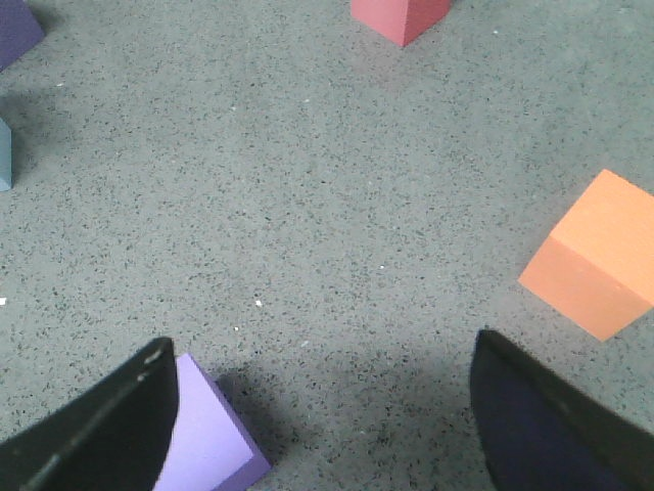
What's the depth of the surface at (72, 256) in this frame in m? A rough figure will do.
0.34m.
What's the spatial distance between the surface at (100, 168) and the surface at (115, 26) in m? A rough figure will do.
0.16m.
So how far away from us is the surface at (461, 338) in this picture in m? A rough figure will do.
0.31m.
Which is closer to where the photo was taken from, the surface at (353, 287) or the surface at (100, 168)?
The surface at (353, 287).
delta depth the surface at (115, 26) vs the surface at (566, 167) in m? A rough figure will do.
0.09m.
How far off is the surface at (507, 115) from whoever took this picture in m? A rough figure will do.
0.39m.
